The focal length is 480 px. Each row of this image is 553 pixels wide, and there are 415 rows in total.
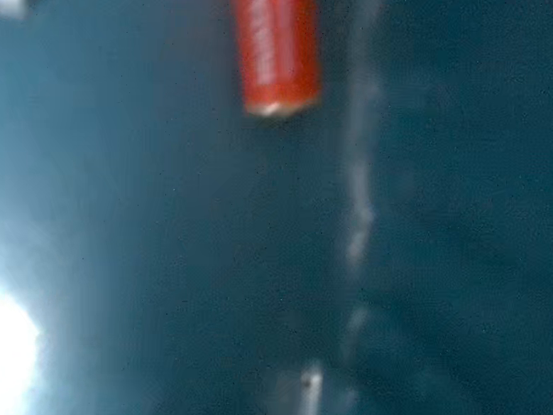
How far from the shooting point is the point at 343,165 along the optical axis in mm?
79

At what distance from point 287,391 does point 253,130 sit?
0.045 meters

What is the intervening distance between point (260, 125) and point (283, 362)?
40 millimetres

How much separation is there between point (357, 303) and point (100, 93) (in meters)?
0.053

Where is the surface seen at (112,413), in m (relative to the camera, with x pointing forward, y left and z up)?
(0.080, 0.030, -0.035)

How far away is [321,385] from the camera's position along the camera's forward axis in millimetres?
89

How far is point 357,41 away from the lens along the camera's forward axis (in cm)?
7.5

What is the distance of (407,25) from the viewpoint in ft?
0.243

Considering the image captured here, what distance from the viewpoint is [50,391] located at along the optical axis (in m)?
0.075

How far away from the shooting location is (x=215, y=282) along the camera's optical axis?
79 millimetres

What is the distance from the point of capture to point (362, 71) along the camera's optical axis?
7.6cm

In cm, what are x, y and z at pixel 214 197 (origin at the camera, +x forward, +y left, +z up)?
(7.5, 1.0, 0.1)

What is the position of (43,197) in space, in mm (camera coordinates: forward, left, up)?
(67, 35, 1)

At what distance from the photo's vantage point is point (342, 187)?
8.0 cm

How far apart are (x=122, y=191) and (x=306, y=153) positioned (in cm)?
2.9

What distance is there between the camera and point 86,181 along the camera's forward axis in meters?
0.069

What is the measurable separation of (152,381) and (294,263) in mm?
32
